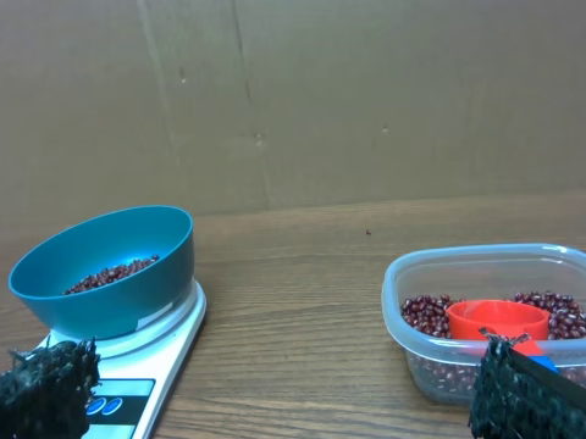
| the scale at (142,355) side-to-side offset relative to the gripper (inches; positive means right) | -5.1 |
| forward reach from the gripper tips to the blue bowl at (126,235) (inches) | 12.9 |
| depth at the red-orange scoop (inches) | 10.9 |
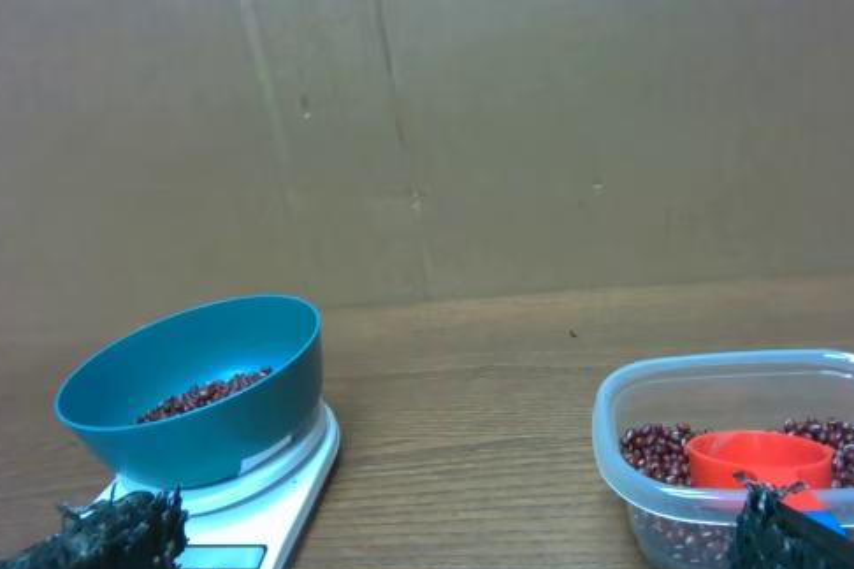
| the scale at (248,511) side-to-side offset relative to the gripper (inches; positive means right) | -5.1 |
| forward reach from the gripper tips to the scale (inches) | 7.5 |
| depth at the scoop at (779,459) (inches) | 11.0 |
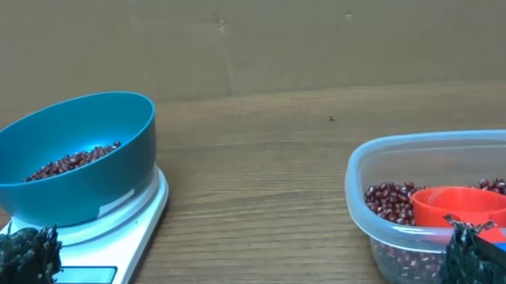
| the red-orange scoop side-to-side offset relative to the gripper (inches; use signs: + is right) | 6.2 |
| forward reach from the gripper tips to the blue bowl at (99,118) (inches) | 13.0 |
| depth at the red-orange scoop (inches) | 11.1 |
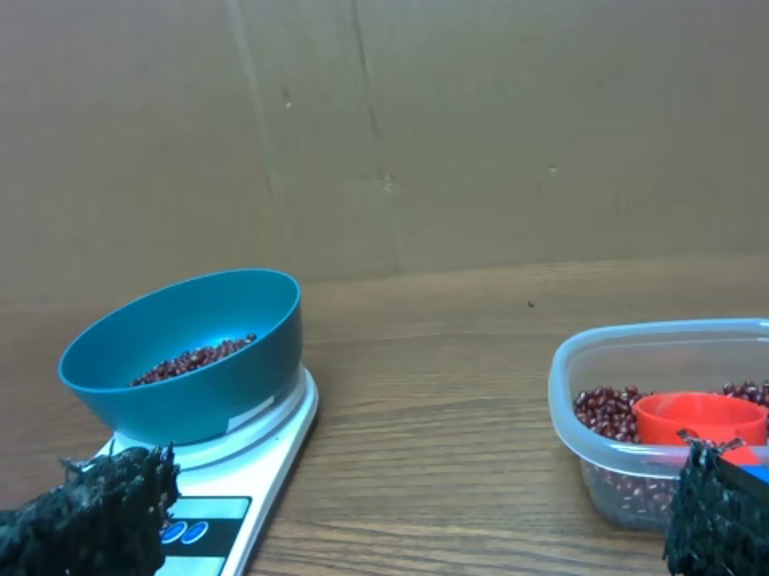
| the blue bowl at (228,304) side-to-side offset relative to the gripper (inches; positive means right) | -6.9 |
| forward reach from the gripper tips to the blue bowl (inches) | 13.0 |
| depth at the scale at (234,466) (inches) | 13.6 |
